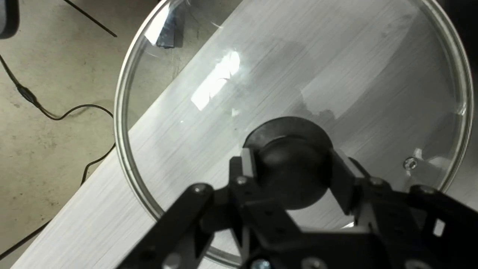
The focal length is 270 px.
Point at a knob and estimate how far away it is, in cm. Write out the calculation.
Pixel: (293, 175)
Edge pixels: (279, 117), (309, 206)
Apparent span = √((309 - 279)² + (206 - 117)²) = 94 px
Physical span ≈ 5.4 cm
Distance from the camera = focal length · physical span / apparent span = 270 · 5.4 / 94 = 15.5 cm
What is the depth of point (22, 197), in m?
1.35
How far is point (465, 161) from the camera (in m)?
0.26
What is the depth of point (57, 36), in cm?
115.1
